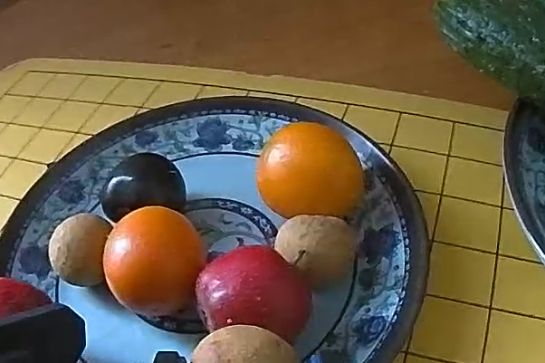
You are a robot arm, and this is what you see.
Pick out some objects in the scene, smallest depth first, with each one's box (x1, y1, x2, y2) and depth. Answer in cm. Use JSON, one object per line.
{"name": "red apple", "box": [196, 245, 312, 343], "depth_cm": 14.4}
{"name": "orange fruit", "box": [102, 205, 206, 316], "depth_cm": 15.7}
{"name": "orange fruit", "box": [256, 121, 363, 218], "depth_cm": 17.1}
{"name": "dark purple plum", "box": [100, 152, 186, 223], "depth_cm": 18.4}

